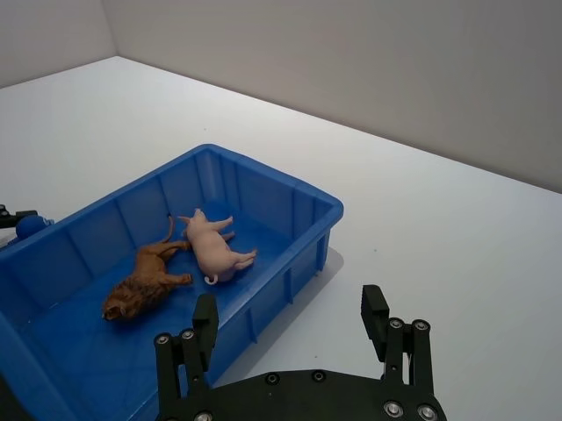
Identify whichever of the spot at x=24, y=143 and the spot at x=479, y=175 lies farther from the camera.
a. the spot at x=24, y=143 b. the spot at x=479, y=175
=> a
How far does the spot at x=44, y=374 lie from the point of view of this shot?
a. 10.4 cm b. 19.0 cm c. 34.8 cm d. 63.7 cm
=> b
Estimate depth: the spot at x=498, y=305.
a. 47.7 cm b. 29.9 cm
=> b
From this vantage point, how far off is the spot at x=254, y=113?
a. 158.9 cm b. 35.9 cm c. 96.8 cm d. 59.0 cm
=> d
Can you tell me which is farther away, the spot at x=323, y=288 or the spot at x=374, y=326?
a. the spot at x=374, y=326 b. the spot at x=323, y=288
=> b
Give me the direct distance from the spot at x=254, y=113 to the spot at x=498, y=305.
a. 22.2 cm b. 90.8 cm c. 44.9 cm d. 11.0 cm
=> c
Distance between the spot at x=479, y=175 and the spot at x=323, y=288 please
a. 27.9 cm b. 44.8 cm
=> a
